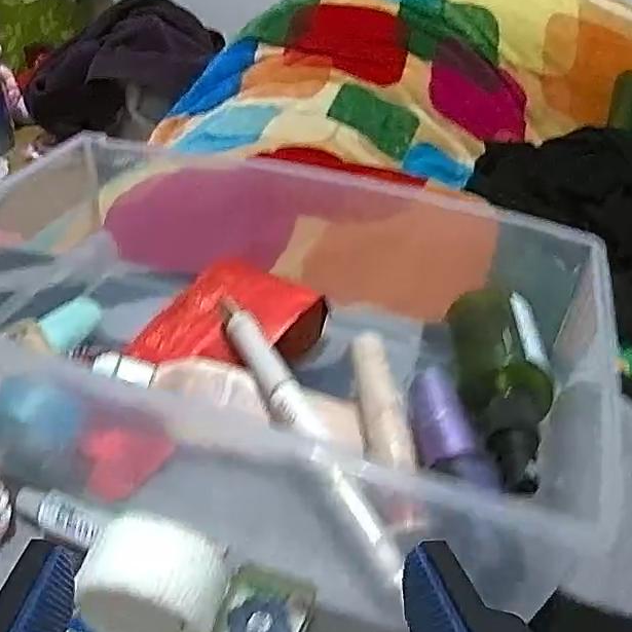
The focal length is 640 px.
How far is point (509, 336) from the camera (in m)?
0.23
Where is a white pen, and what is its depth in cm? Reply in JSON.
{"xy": [272, 373], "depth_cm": 23.2}
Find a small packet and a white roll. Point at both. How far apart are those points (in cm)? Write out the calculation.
Small packet: at (262, 625), depth ≈ 17.6 cm
White roll: at (154, 589), depth ≈ 15.2 cm
Difference across the image ≈ 3.4 cm
Depth difference = 17.6 - 15.2 = 2.4 cm
Straight-line distance = √(difference across the image² + depth difference²) = √(3.4² + 2.4²) = 4.2 cm
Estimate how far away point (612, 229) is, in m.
0.52
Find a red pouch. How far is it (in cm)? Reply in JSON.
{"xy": [203, 309], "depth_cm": 27.3}
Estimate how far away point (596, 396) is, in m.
0.17
